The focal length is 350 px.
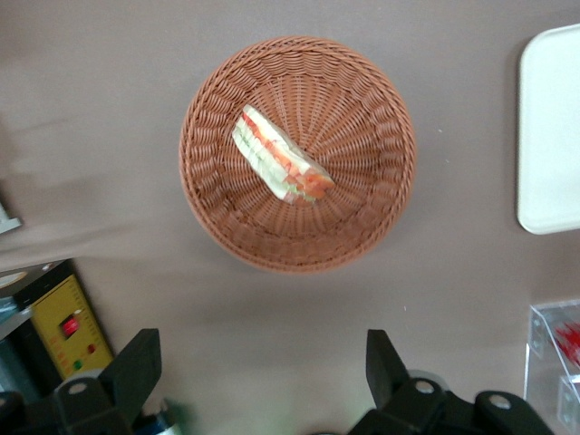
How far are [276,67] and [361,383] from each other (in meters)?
0.520

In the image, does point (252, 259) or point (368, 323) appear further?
point (368, 323)

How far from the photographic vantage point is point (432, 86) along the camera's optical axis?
45.5 cm

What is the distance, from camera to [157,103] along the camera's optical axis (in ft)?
1.539

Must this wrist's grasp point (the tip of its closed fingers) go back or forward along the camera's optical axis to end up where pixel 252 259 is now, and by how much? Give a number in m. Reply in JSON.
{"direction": "forward", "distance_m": 0.310}

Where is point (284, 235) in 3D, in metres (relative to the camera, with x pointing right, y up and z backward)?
(-0.012, -0.019, -0.509)

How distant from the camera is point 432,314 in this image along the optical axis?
22.04 inches

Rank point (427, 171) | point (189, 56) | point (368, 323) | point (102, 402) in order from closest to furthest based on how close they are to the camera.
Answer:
point (102, 402)
point (189, 56)
point (427, 171)
point (368, 323)

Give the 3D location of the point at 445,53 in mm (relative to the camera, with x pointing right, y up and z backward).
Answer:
(194, 213, -442)

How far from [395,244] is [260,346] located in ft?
0.914

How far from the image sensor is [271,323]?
573mm

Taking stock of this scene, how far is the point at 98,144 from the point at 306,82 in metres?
0.300

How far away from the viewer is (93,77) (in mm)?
460

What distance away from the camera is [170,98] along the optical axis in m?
0.467

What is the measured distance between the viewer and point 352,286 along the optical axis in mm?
548

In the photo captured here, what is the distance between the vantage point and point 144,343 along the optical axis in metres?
0.133

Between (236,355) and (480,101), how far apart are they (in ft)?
1.749

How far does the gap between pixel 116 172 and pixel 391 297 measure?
17.79 inches

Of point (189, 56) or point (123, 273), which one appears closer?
point (189, 56)

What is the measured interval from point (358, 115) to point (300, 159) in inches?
5.07

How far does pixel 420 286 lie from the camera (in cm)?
54.6

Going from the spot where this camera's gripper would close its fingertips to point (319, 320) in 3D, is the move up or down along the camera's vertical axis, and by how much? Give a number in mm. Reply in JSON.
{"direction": "down", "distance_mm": 106}

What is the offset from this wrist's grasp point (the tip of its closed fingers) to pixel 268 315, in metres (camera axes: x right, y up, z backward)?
(-0.026, -0.099, -0.405)

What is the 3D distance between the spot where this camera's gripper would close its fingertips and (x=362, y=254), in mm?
320

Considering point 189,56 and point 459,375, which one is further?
point 459,375

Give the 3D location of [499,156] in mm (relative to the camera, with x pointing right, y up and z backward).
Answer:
(285, 91, -480)

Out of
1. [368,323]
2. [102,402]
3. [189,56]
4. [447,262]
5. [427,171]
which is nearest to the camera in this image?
[102,402]
